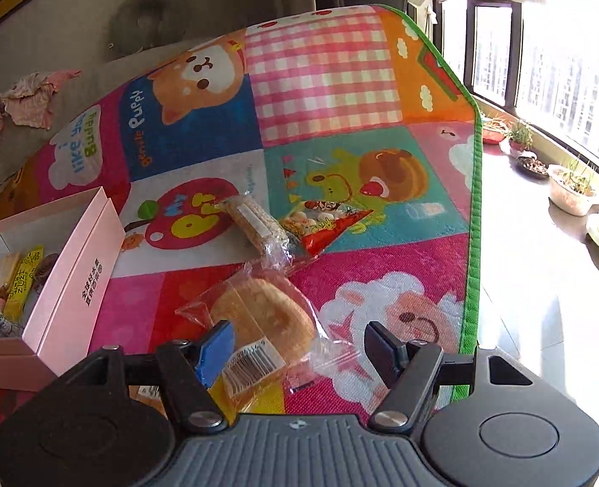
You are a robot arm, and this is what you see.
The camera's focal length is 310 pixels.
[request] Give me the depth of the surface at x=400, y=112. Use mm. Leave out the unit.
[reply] 400
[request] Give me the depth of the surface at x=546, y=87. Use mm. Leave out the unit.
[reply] 1508
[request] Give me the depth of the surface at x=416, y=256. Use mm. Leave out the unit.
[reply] 264
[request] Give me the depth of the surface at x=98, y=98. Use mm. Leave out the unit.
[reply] 857
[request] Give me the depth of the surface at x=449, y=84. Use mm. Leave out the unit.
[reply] 391
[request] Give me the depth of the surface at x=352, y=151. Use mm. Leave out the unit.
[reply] 381
